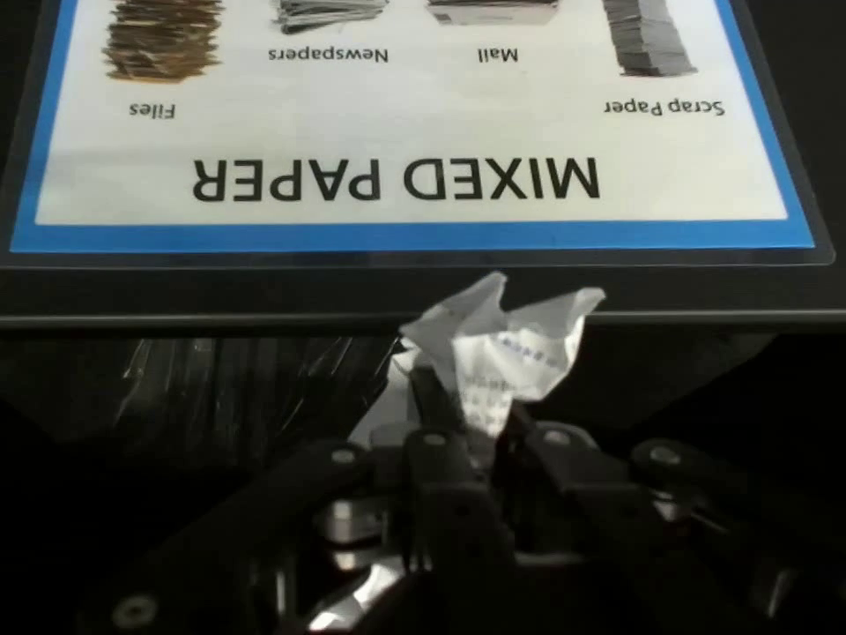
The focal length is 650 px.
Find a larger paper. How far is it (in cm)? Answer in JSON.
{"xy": [262, 124], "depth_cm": 24.4}
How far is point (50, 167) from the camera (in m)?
0.234
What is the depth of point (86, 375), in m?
0.413
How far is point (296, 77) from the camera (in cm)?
25.3
